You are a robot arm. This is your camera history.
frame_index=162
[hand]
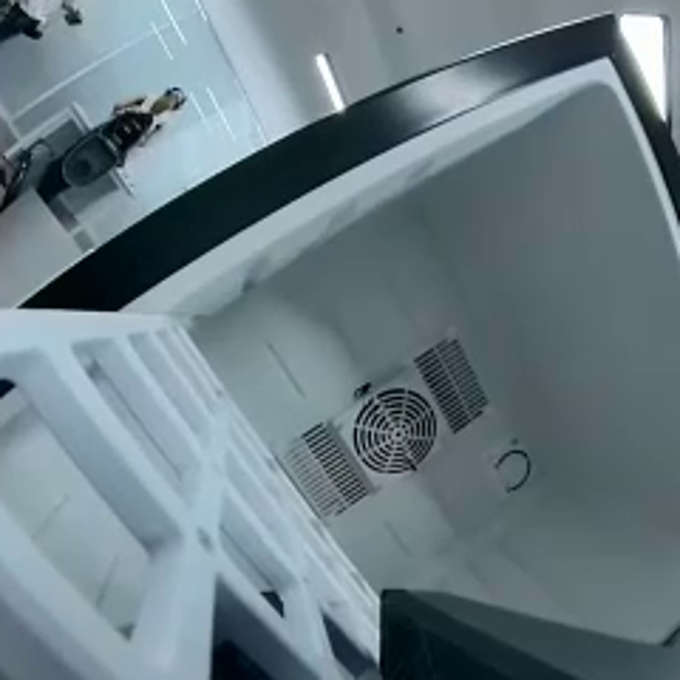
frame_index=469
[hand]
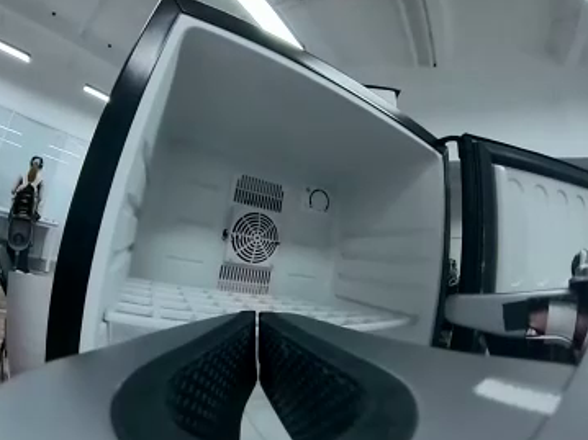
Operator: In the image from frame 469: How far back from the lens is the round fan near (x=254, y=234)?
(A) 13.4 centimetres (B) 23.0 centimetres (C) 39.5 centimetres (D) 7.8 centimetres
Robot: (C) 39.5 centimetres
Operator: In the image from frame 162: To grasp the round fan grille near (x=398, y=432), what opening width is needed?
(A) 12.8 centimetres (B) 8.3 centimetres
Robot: (B) 8.3 centimetres
